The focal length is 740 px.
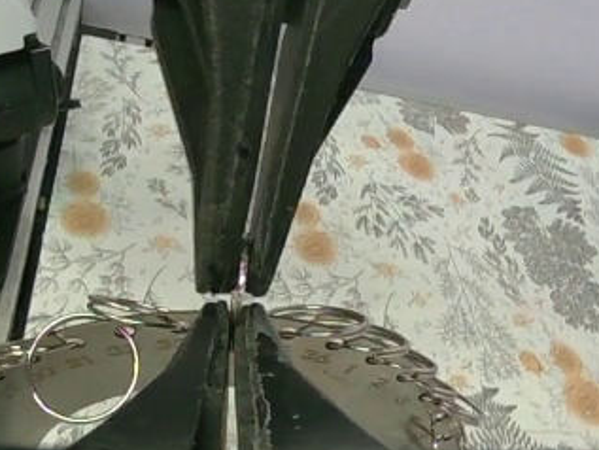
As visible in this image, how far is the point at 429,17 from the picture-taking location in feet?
2.823

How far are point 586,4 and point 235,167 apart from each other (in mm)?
839

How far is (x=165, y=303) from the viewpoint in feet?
1.875

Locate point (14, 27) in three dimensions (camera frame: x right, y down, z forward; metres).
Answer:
(-0.190, -0.131, 0.477)

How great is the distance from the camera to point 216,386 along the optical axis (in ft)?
0.330

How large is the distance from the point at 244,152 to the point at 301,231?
534 mm

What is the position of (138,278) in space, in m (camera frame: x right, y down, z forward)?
(-0.128, 0.043, 0.579)

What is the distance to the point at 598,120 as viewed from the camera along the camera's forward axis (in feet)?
3.282

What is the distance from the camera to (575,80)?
94.7 centimetres

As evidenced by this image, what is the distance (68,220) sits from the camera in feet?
1.948

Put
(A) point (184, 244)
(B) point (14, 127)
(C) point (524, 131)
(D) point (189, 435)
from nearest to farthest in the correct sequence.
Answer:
(D) point (189, 435) < (B) point (14, 127) < (A) point (184, 244) < (C) point (524, 131)

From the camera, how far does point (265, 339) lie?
0.121 metres

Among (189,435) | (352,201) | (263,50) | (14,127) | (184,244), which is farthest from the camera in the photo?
(352,201)

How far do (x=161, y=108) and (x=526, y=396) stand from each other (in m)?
0.421

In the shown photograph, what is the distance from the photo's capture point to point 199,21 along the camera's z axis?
139mm

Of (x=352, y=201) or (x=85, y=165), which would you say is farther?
(x=352, y=201)

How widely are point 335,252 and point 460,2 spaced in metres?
0.361

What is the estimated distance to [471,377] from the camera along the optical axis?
2.041 feet

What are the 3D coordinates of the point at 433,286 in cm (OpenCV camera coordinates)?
(11.9, 5.5, 67.6)

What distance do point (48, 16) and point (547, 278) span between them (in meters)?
0.568

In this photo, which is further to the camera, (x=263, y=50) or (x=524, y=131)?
(x=524, y=131)

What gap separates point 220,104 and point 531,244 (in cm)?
67.2
